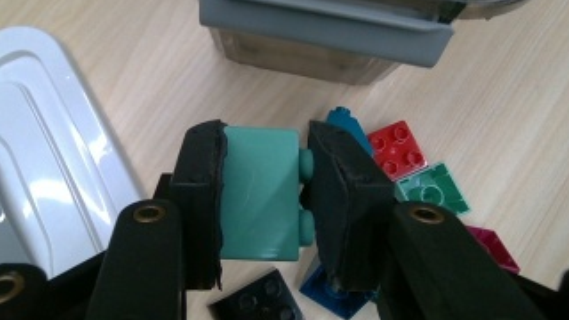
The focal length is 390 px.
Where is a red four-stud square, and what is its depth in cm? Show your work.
Pixel: (399, 157)
Edge pixels: (385, 129), (408, 175)
Apparent span = √((408 − 385)² + (175 − 129)²) = 51 px
Real span ≈ 3.0 cm
Depth = focal length × real span / apparent span = 390 × 3.0 / 51 = 22.9 cm
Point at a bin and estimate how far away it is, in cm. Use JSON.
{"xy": [333, 4], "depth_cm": 13.7}
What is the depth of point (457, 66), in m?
0.266
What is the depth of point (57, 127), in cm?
25.8
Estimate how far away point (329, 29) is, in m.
0.142
